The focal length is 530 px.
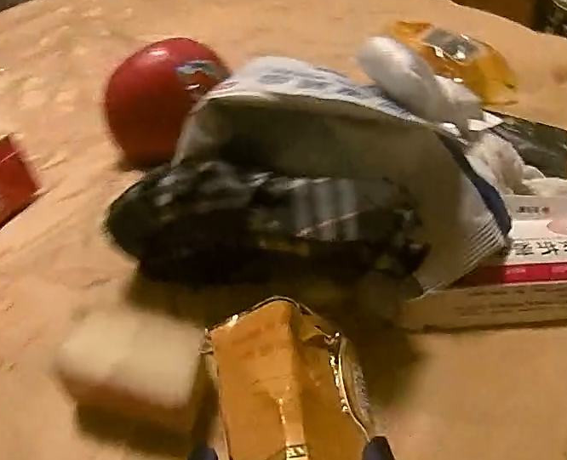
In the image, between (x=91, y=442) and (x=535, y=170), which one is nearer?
(x=91, y=442)

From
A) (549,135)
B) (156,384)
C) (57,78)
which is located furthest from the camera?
(57,78)

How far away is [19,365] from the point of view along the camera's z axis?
18.3cm

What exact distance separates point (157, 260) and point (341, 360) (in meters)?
0.089

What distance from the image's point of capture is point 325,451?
11.0 centimetres

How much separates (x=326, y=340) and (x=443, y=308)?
0.061 meters

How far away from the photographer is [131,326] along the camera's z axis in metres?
0.167

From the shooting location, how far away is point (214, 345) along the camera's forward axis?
14.5 cm

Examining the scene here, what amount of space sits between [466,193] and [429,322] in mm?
52

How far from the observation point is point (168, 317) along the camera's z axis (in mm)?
200

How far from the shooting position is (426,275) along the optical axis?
17.5cm

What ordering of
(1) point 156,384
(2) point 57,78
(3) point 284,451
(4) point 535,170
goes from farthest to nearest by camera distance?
1. (2) point 57,78
2. (4) point 535,170
3. (1) point 156,384
4. (3) point 284,451

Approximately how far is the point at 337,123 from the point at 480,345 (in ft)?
0.312

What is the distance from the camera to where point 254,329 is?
140 mm

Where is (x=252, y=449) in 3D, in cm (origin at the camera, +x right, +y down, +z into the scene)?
(-0.7, 5.0, 11.3)

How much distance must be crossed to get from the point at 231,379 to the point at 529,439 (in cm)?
9.9

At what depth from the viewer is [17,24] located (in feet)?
2.870

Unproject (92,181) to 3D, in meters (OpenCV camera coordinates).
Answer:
(-0.111, -0.032, 0.293)

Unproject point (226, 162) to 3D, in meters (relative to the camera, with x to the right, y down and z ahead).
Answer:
(-0.019, -0.024, 0.181)

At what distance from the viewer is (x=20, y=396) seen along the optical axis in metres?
0.170

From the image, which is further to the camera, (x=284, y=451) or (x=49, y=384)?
(x=49, y=384)

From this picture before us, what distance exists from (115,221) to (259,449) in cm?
11.5

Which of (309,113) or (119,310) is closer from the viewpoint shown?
(309,113)
